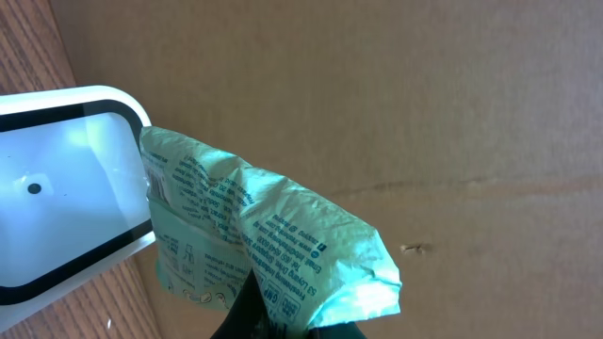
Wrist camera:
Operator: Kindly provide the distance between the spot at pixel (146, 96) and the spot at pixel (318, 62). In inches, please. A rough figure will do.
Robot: approximately 5 in
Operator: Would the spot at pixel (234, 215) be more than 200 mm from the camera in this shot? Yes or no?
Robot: no
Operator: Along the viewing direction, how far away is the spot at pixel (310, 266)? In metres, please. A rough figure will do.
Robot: approximately 0.07 m
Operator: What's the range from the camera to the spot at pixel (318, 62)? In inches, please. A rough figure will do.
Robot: approximately 7 in
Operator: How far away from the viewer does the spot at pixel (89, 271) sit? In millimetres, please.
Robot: approximately 142 mm
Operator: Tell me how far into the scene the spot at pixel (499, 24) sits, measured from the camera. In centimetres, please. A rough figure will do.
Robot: approximately 16 cm
